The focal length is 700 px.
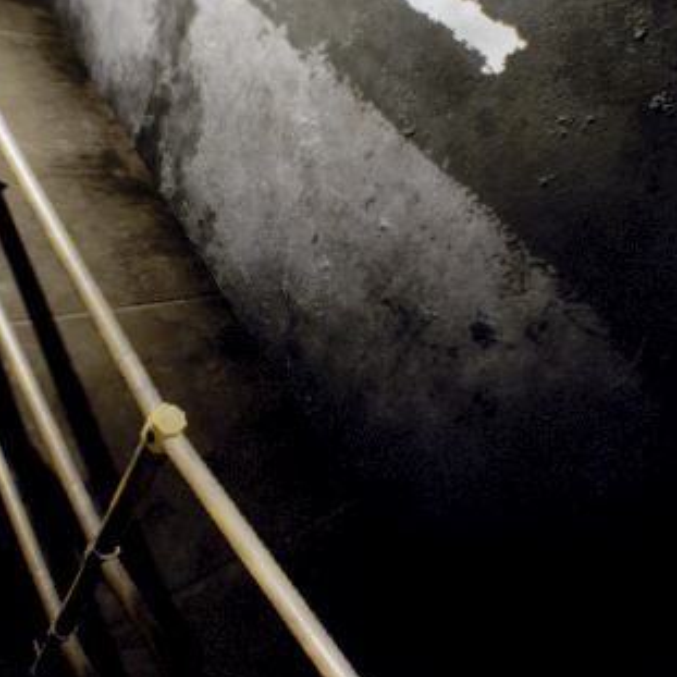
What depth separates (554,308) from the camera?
2.28 metres

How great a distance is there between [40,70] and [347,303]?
2777 mm

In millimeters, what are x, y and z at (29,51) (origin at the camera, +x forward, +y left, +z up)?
(4216, 2055, 1905)

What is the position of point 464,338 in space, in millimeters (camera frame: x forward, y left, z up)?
(2542, -432, 15)

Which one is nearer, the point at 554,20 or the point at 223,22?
the point at 554,20

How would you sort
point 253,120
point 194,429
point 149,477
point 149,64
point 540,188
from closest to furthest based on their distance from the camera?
point 149,477, point 540,188, point 194,429, point 253,120, point 149,64

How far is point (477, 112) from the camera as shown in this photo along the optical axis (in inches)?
89.1

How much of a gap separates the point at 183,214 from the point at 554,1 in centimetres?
229

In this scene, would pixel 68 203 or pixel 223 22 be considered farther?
pixel 68 203

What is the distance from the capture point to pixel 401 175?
2556 mm

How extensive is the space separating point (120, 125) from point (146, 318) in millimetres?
1619

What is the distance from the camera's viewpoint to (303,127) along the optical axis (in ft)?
9.36

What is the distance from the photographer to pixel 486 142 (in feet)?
7.46

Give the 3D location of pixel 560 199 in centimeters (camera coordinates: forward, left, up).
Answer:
(215, -66, 43)

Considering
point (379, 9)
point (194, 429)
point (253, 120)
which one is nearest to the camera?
point (379, 9)

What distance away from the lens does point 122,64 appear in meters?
3.97

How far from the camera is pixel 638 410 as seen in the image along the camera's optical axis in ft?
7.29

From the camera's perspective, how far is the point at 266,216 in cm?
316

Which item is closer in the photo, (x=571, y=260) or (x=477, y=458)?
(x=571, y=260)

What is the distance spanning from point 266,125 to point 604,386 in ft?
5.74

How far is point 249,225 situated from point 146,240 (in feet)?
2.08

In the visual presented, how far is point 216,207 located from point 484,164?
1593 millimetres

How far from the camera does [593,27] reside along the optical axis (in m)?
1.92
